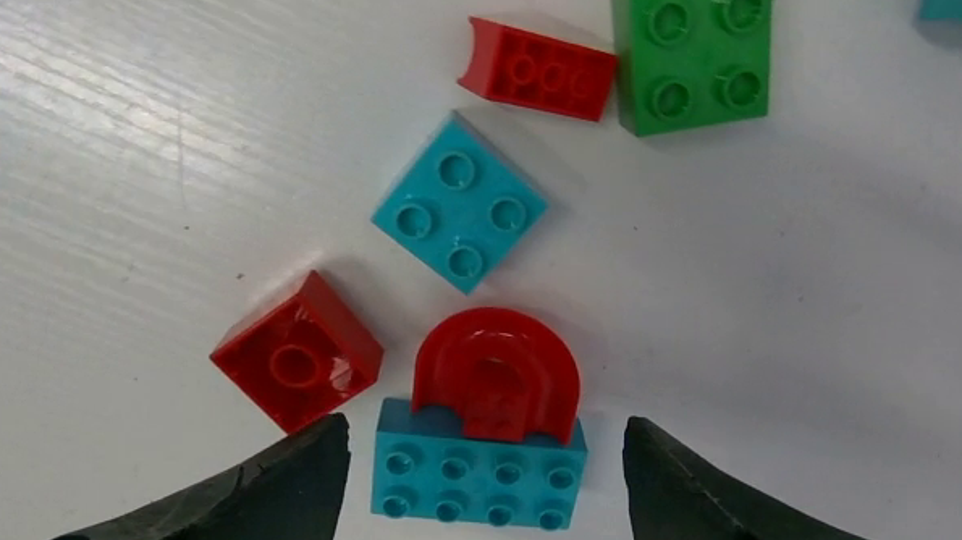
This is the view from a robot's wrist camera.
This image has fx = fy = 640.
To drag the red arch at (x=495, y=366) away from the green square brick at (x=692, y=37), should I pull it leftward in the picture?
yes
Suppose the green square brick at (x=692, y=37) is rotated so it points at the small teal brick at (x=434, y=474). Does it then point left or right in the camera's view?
left
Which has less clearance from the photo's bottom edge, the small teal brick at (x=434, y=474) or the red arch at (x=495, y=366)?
the small teal brick
